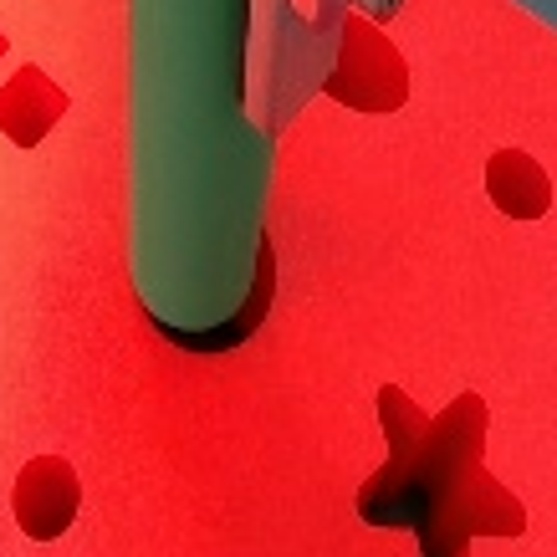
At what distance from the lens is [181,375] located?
19.2cm

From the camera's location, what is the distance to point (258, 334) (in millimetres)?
198

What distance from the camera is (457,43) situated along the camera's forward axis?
0.242 meters

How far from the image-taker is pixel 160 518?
179 mm

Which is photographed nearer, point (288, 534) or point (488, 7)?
point (288, 534)

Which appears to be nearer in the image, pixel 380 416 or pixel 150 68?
pixel 150 68

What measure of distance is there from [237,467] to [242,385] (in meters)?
0.015

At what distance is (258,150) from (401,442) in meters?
0.079

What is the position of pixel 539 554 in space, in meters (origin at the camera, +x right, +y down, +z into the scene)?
(0.056, 0.044, 0.188)

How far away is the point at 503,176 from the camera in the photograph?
0.234m

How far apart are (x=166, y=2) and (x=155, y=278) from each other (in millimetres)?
64

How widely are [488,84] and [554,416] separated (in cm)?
7.6

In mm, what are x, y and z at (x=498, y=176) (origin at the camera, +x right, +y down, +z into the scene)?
(61, -22, 234)

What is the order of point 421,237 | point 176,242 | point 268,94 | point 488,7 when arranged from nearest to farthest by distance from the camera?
point 268,94 → point 176,242 → point 421,237 → point 488,7

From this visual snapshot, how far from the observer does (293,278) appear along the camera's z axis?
0.674 feet

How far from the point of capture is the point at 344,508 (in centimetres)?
18.6

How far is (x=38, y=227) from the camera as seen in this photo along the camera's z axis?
20.1 centimetres

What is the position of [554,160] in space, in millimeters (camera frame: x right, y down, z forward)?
(75, -25, 230)

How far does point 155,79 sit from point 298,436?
76 mm

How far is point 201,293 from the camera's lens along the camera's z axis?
0.183 meters

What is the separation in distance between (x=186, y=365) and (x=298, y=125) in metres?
0.063

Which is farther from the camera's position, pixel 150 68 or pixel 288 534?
pixel 288 534

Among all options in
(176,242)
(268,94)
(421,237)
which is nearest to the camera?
(268,94)
